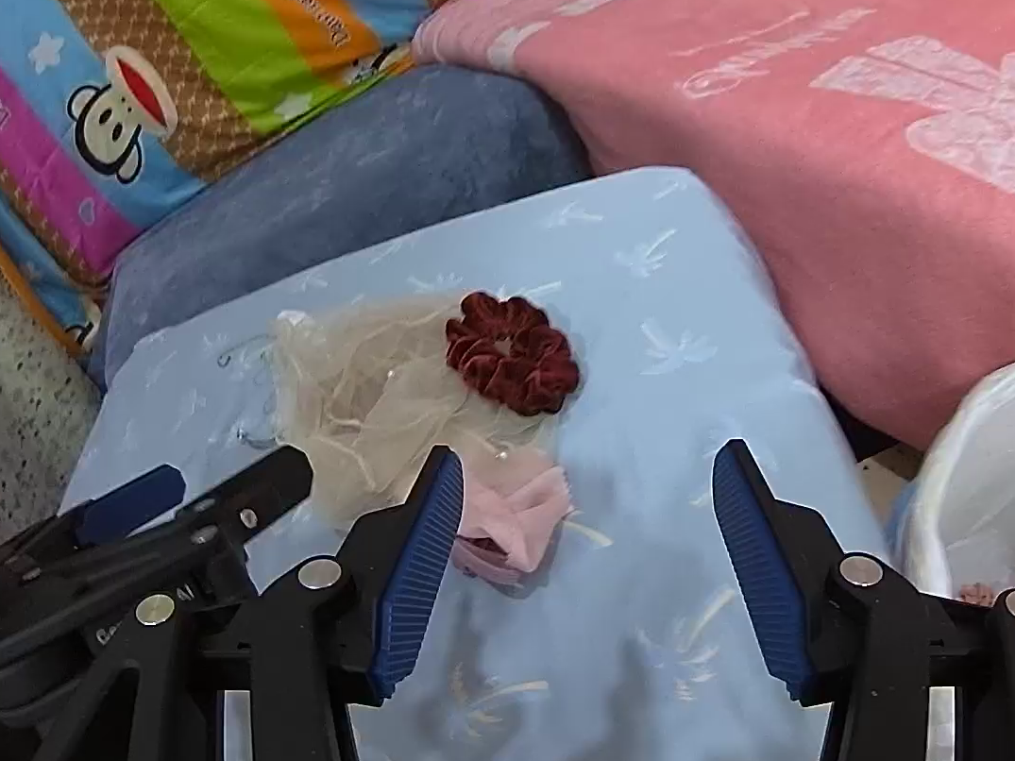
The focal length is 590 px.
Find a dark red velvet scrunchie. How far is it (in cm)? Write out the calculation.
Location: (507, 350)
Edge pixels: (460, 318), (572, 392)
Size in the image = sqrt((572 - 460)**2 + (392 - 318)**2) = 134 px
Physical size ~ 7.5 cm
Depth = focal length * physical size / size in the image = 590 * 7.5 / 134 = 33.0 cm
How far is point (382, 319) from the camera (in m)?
0.336
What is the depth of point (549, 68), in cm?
68.0
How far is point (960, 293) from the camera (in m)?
0.327
